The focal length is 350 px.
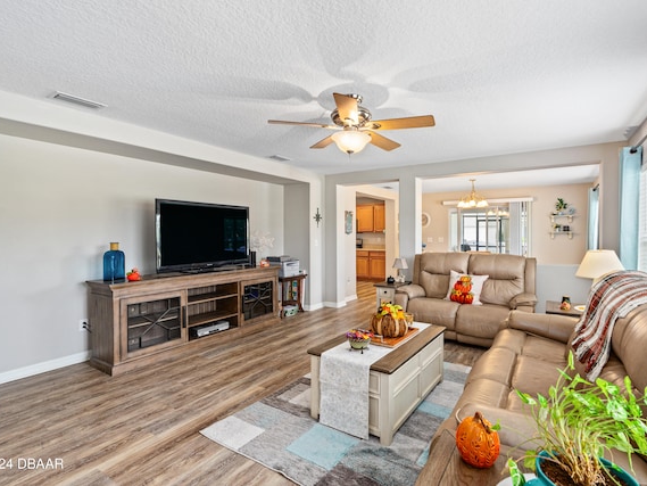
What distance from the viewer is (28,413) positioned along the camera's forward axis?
2609 mm

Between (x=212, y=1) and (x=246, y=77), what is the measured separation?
0.77m

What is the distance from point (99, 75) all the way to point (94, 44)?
44 cm

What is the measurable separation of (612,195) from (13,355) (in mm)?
6340

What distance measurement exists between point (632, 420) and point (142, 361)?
12.3 ft

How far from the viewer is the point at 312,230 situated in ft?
19.4

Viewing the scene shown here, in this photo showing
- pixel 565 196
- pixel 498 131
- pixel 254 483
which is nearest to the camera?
pixel 254 483

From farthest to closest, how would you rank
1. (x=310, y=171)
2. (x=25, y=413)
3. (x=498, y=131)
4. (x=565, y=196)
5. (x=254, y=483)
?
(x=565, y=196) > (x=310, y=171) > (x=498, y=131) > (x=25, y=413) > (x=254, y=483)

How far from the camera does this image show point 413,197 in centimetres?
525

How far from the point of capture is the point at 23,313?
3.32m

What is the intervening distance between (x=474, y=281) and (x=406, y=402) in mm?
2422

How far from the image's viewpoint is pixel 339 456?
202 centimetres

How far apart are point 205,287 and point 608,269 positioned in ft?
13.9

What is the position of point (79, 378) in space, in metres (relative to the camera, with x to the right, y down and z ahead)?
(-2.21, 1.23, 3.23)

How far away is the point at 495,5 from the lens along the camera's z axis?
1652 mm

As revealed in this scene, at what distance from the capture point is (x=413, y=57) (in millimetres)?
2132

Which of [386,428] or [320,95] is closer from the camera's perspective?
[386,428]

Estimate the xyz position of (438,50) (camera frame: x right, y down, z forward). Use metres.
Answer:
(0.69, -1.15, 2.05)

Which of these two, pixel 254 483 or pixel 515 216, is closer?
pixel 254 483

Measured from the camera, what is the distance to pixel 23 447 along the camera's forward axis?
2205 millimetres

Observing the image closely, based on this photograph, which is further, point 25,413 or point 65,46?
point 25,413

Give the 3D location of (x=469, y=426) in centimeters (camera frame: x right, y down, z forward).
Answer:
(48, 60, 112)

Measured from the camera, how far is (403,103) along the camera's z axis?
284cm
